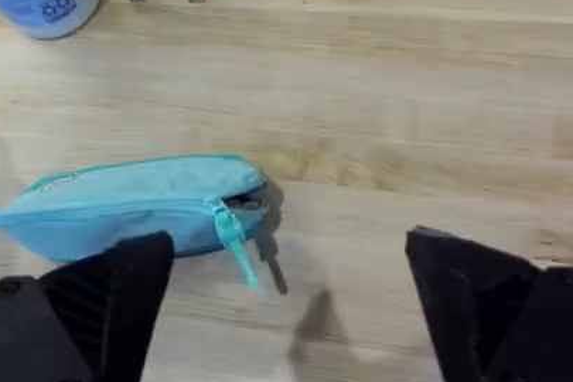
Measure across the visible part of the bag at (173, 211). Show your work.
Physical size ≈ 20.3 cm
Endpoints: (20, 194), (262, 222)
Apparent size = √((262 − 20)² + (222 − 194)²) = 244 px
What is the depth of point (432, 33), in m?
0.498
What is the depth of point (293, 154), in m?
0.483
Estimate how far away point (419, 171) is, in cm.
46.0
